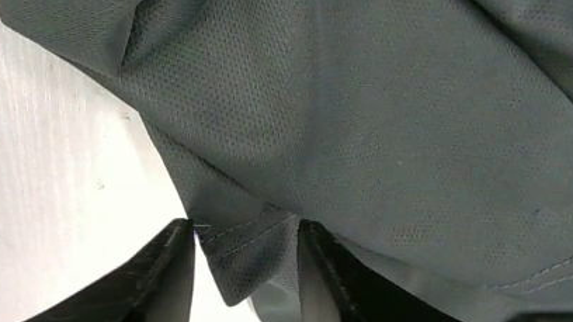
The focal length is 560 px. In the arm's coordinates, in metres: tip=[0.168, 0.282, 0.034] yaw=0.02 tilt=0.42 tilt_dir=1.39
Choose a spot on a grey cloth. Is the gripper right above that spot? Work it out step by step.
Grey cloth: at (409, 35)
Where the gripper would land: (239, 197)
Offset right in the picture ≈ 0.051 m
Offset up in the picture ≈ 0.045 m
Picture right, in the arm's axes = (cos(yaw), sin(yaw)) = (cos(0.02), sin(0.02)) = (1.000, 0.020)
Picture up, in the arm's axes = (-sin(yaw), cos(yaw)) = (-0.020, 1.000)
Move = offset right × picture right + offset up × picture up = 0.051 × (1.000, 0.020) + 0.045 × (-0.020, 1.000) = (0.050, 0.046) m
Goal = tip + move = (0.168, 0.282) + (0.050, 0.046) = (0.218, 0.328) m
Length of the move = √(0.050² + 0.046²) = 0.068 m
Lined up (within 0.02 m)? 0.068 ≥ 0.02, so no
